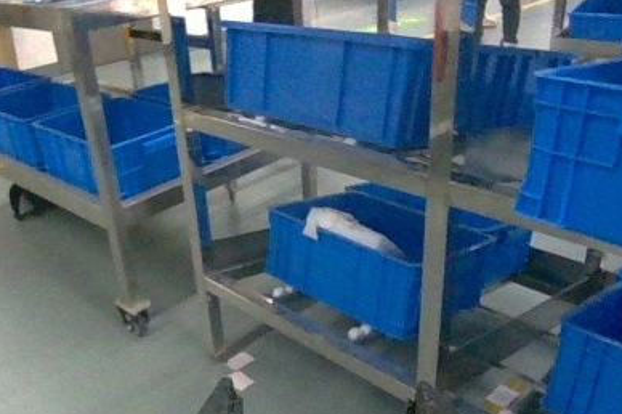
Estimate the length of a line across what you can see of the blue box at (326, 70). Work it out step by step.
Real size ≈ 17.1 cm
Opposite edges: (321, 130), (330, 31)
Size in pixels = √((330 − 321)² + (130 − 31)²) = 99 px
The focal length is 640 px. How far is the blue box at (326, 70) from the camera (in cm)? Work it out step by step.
Distance from the camera = focal length × real size / size in pixels = 640 × 17.1 / 99 = 110.5 cm
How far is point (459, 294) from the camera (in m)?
1.405
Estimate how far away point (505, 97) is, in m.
1.313
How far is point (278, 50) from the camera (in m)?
1.194
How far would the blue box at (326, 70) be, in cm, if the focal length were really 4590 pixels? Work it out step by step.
Distance from the camera = focal length × real size / size in pixels = 4590 × 17.1 / 99 = 792.8 cm
